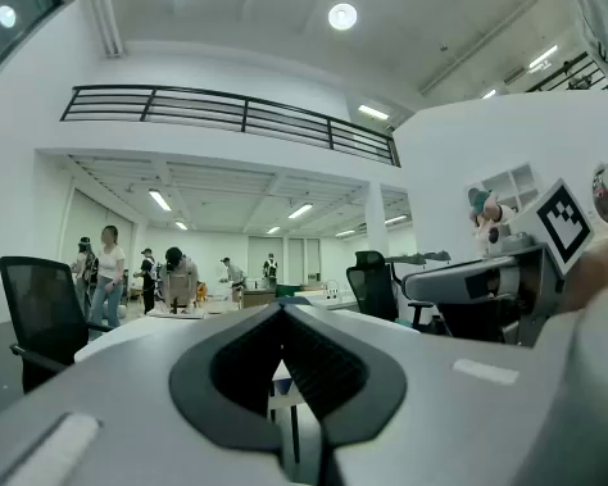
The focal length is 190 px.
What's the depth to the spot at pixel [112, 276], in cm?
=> 171.7 cm
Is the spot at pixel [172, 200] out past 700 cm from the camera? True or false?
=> False
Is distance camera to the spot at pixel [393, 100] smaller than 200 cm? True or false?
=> False
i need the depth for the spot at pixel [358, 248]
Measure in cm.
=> 603.9 cm
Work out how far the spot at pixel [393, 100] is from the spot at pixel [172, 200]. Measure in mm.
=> 5729 mm
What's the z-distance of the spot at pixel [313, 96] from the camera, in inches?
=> 120.9 in
